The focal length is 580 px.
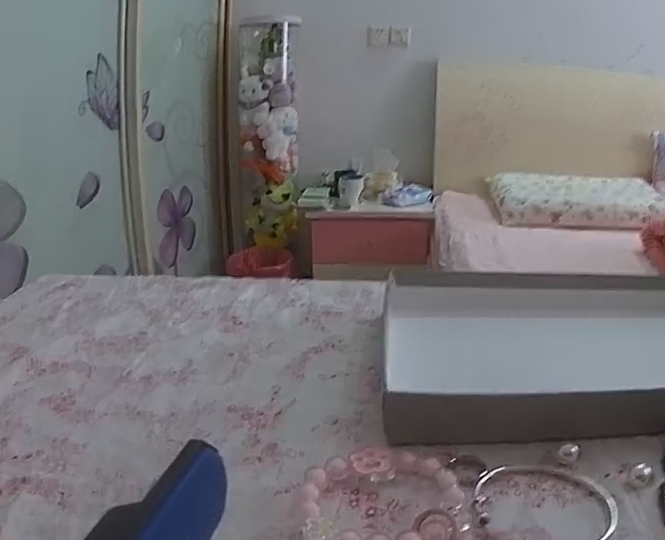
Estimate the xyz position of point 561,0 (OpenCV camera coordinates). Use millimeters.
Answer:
(899, -1146, 2090)

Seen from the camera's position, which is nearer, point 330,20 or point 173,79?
point 173,79

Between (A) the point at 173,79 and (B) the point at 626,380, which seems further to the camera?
(A) the point at 173,79

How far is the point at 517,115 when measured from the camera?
2.189 m

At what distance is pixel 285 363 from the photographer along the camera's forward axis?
1.374 feet

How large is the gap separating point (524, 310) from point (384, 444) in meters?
0.226

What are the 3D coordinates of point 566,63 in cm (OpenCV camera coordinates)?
(94.5, -88.3, 216.8)

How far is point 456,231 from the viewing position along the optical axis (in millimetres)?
1846

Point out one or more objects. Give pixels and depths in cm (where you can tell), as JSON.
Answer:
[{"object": "thin silver bangle", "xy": [549, 510]}, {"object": "shallow grey box", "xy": [610, 407], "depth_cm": 29.2}, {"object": "pink nightstand", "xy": [366, 228], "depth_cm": 211.5}, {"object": "pink bead bracelet", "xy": [376, 505]}]

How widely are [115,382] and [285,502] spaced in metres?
0.183

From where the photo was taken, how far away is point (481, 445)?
310 mm

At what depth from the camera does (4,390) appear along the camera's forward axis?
1.238 ft

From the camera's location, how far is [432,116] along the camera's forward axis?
2.313 m

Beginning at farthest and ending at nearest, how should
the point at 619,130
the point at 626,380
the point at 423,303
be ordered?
the point at 619,130
the point at 423,303
the point at 626,380

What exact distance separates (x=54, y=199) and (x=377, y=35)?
4.961 feet

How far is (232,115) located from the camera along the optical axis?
2.392 meters

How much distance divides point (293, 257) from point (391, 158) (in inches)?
21.26

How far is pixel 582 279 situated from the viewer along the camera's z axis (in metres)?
0.484
